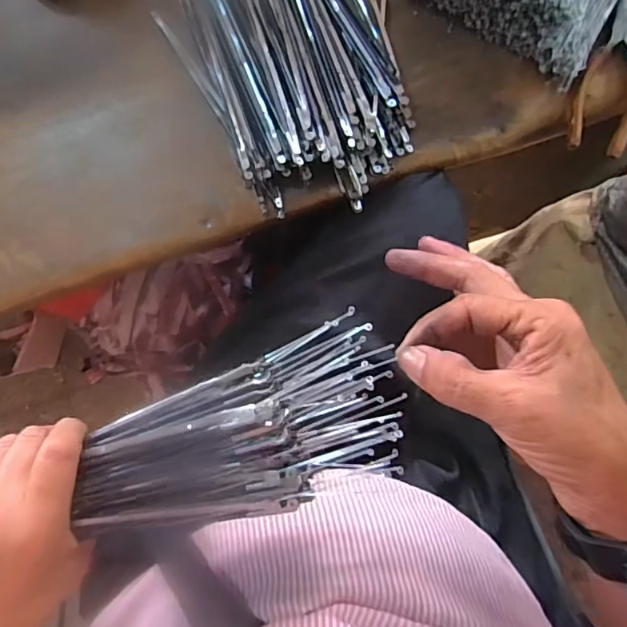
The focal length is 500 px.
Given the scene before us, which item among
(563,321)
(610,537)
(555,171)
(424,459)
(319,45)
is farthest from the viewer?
(555,171)

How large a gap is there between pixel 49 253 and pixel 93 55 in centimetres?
18.6

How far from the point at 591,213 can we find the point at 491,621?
1.280 feet

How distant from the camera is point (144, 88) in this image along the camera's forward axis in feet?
1.325

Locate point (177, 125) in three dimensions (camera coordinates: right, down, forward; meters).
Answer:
(-0.118, -0.165, 0.400)

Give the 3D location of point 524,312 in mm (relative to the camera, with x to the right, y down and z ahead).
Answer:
(98, -5, 251)

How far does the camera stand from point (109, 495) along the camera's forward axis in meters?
0.280

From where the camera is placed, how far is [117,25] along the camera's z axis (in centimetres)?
40.5

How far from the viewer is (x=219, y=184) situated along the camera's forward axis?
402 millimetres

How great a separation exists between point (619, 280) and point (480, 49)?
0.268 m

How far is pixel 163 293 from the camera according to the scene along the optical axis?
2.780 ft

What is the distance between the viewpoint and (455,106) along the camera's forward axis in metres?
0.411

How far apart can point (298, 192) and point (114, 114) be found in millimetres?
180

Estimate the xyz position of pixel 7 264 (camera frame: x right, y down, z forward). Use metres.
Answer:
(-0.264, -0.045, 0.404)

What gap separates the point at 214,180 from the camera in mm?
402

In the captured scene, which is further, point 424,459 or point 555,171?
point 555,171

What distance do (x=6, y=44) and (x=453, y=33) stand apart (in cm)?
40.8

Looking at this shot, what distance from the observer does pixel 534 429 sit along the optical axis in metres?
0.240

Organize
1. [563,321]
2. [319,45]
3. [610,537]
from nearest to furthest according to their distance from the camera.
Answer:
[563,321], [610,537], [319,45]

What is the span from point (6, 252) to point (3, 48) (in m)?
0.195

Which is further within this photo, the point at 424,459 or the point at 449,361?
the point at 424,459

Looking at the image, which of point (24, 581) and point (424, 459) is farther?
point (424, 459)

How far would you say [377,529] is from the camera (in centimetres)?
37.1
